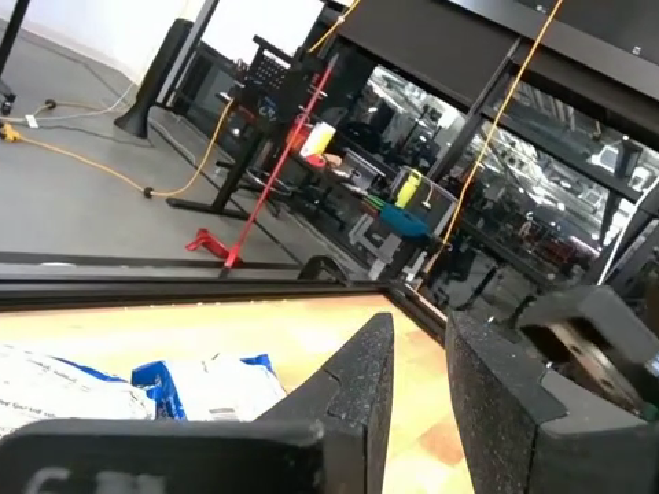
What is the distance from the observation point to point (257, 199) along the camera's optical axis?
3474mm

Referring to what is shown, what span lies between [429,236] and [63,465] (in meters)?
2.452

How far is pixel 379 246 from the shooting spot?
2.928 meters

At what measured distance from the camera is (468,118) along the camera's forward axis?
333.3 cm

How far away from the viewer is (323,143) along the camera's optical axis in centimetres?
239.4

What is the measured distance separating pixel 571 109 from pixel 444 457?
3452 millimetres

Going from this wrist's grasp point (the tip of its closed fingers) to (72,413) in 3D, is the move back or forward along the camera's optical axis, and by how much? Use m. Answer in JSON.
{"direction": "forward", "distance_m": 0.130}

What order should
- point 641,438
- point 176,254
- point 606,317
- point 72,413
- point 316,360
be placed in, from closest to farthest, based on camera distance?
1. point 641,438
2. point 606,317
3. point 72,413
4. point 316,360
5. point 176,254

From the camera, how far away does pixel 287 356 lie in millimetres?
466

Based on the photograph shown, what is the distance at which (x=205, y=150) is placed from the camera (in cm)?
367.3

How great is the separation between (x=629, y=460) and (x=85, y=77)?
14.334ft

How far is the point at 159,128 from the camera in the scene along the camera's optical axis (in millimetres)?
3618

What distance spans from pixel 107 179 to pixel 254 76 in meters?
0.951

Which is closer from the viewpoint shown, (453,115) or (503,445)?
(503,445)

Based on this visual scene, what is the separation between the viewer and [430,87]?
346.8cm

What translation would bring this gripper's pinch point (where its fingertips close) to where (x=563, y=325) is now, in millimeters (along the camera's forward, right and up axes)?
(85, 85, -16)

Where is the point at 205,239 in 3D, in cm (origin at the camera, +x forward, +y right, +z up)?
(247.7, -66.0, 4.1)

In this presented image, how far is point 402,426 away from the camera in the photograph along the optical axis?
0.464m

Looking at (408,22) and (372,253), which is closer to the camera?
(372,253)

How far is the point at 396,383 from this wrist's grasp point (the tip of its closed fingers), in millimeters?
464

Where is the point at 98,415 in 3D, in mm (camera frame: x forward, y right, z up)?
(244, -120, -88)

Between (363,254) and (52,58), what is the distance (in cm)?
283.7

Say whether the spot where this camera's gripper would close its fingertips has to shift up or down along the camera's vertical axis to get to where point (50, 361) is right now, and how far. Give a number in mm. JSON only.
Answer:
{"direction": "down", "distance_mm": 45}

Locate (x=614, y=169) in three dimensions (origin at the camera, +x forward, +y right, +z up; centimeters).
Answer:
(305.0, 209.0, 57.2)

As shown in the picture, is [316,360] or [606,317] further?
[316,360]

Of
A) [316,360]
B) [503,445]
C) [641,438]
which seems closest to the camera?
[641,438]

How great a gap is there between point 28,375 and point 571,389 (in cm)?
27.0
